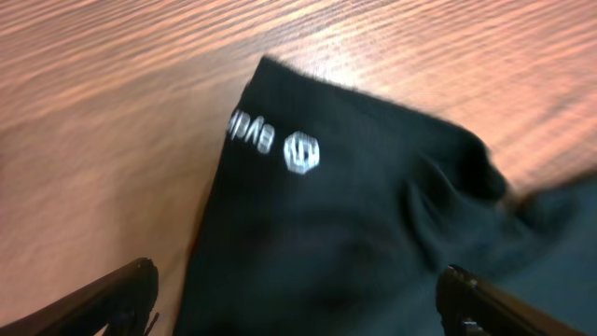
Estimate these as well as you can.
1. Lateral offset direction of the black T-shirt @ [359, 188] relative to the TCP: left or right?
Right.
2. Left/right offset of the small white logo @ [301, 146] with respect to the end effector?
Right by 2mm.
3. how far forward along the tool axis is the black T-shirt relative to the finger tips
69mm.
